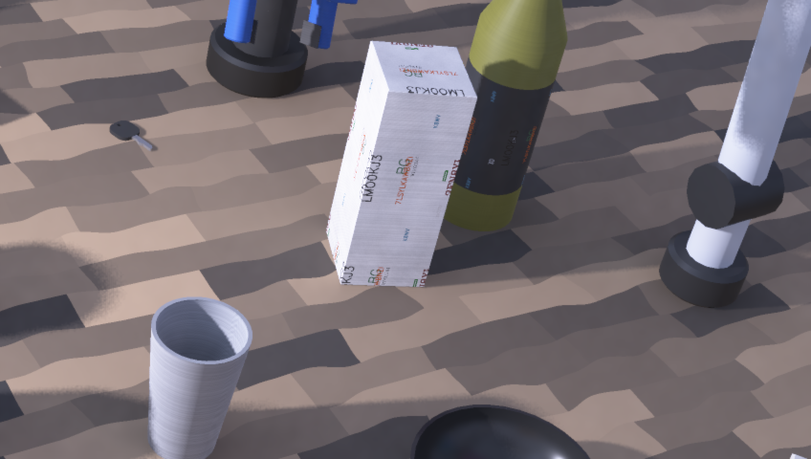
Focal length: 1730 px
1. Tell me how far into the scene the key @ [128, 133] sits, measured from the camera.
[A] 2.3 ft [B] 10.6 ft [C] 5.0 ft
[C]
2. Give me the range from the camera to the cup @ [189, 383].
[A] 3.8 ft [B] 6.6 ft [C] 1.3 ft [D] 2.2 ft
[A]
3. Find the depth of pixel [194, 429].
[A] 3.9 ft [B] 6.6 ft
[A]
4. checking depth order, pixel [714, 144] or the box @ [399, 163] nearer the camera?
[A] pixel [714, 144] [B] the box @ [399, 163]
[B]
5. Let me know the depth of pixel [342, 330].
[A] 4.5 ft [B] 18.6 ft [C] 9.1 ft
[A]
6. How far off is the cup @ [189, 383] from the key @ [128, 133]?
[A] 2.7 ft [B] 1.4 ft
[B]
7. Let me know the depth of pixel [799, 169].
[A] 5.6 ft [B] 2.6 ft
[A]
